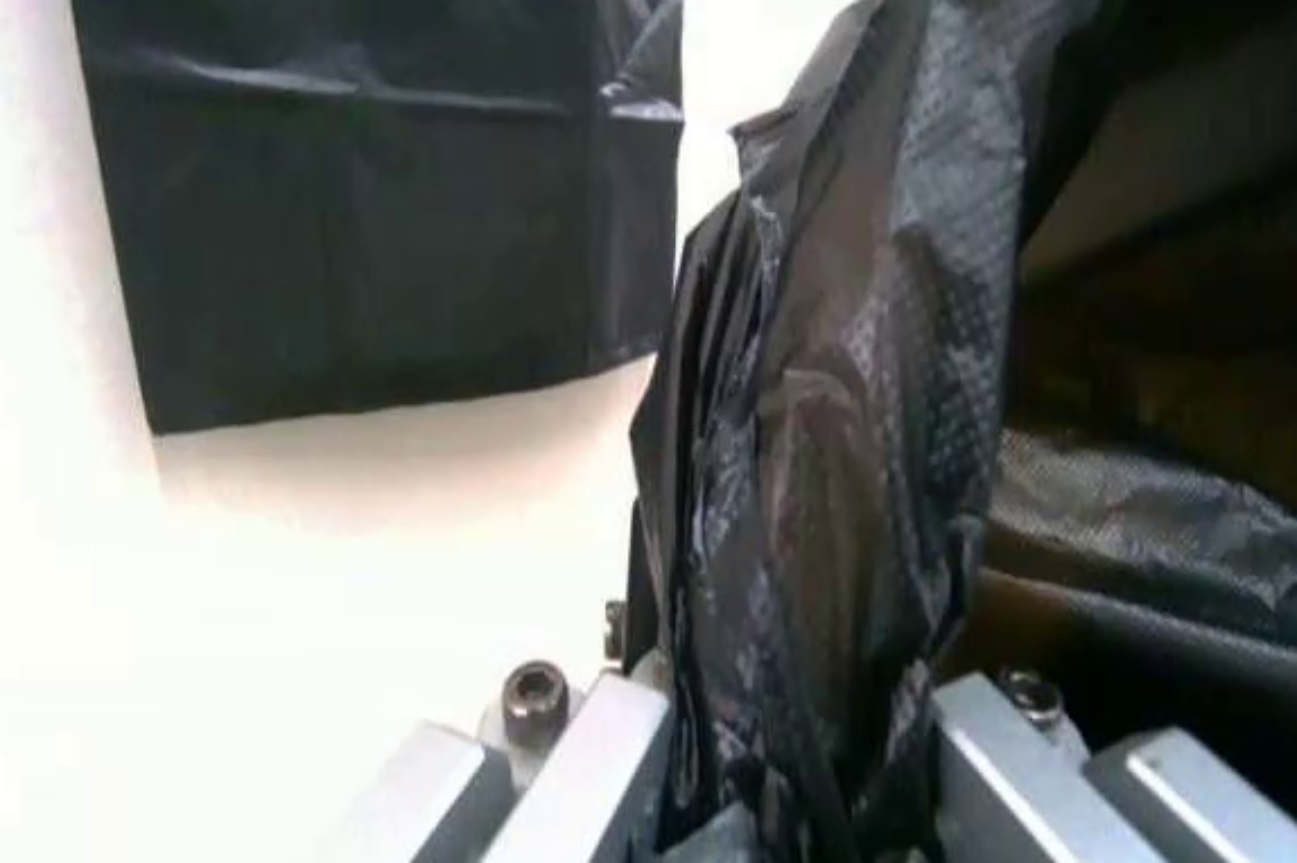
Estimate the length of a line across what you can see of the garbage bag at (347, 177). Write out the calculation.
Real size: about 29.2 cm
Opposite edges: (102, 177), (674, 177)
Size in pixels = 674 - 102 = 572 px
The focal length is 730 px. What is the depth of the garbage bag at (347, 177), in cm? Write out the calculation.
Depth = focal length * real size / size in pixels = 730 * 29.2 / 572 = 37.3 cm
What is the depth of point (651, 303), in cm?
47.7
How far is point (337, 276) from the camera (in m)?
0.359
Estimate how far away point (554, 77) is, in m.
0.393
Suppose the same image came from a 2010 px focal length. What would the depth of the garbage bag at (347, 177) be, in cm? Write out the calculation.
Depth = focal length * real size / size in pixels = 2010 * 29.2 / 572 = 102.6 cm
